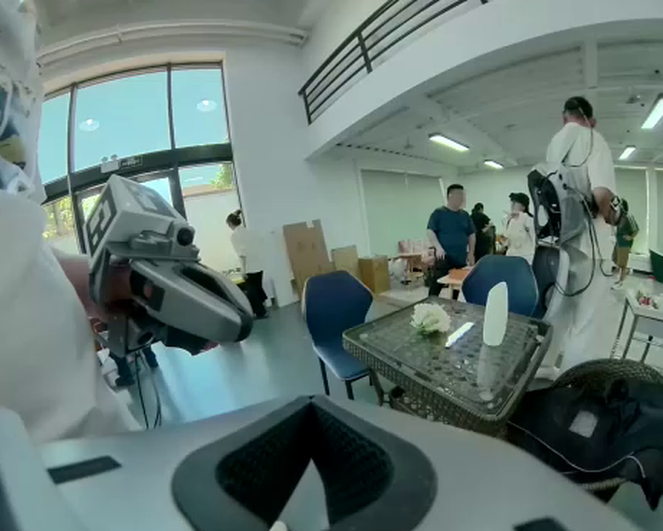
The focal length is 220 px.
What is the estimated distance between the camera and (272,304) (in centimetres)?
369.5

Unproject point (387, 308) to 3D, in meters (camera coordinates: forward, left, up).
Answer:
(3.358, -0.898, -0.673)

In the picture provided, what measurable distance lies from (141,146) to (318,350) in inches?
157.38

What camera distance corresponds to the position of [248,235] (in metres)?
3.339

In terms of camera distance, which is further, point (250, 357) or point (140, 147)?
point (140, 147)

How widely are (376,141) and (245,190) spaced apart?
8.917ft

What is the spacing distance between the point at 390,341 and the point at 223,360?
220.5cm

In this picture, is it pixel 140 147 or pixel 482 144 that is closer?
pixel 140 147

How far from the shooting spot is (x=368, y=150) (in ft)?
15.049

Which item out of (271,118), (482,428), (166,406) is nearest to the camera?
(482,428)

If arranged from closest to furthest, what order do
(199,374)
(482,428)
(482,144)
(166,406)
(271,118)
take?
(482,428), (166,406), (199,374), (271,118), (482,144)

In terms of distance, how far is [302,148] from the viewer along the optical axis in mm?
3787

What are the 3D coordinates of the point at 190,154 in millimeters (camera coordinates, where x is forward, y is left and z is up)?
(2963, 2214, 1851)

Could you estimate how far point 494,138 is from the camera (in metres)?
3.637

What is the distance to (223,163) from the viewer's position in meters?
3.322

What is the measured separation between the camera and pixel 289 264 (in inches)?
149.09

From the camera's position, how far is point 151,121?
101.02 inches

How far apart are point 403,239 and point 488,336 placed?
5036mm

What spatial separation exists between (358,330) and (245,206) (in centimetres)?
314.1

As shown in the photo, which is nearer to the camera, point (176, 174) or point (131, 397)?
point (131, 397)

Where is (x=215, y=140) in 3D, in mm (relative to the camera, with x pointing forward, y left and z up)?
(3164, 1898, 2155)

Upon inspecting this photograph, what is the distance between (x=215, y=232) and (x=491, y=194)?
6.536 meters

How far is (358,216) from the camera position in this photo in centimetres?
457.5
